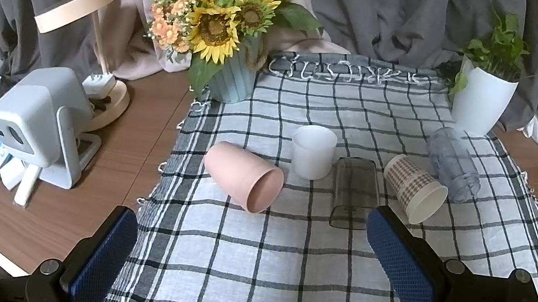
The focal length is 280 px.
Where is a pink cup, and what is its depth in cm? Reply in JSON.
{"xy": [251, 180], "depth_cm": 34.8}
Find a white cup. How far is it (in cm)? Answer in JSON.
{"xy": [314, 143], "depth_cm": 40.8}
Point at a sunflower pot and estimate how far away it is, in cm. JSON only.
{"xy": [233, 83], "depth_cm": 55.7}
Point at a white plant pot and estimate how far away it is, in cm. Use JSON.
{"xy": [479, 106], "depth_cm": 42.6}
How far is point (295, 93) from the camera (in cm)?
60.8
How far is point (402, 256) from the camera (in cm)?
7.5
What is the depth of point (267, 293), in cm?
29.5
